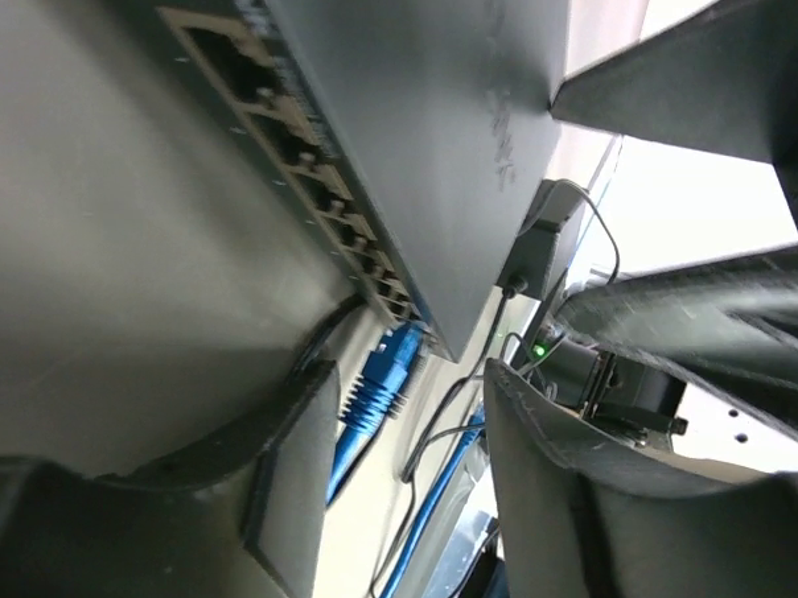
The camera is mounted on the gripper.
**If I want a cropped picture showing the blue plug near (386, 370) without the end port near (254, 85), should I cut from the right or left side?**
left

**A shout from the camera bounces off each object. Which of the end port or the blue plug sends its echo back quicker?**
the end port

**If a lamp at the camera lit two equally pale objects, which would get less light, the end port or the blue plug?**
the blue plug

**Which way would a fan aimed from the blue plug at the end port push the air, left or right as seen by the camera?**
left

